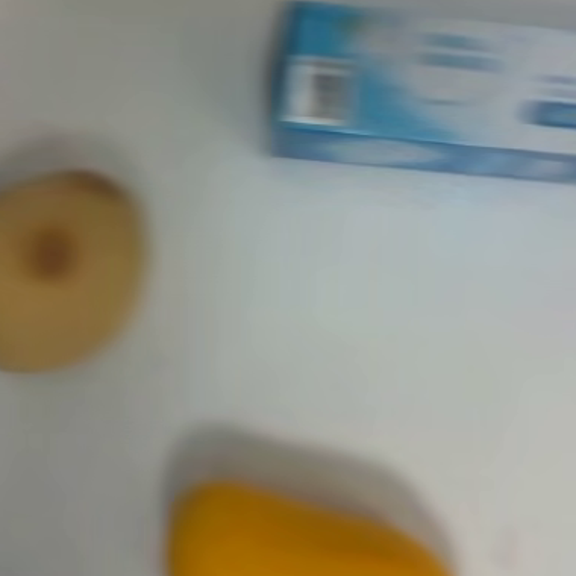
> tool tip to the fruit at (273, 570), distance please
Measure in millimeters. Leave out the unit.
176
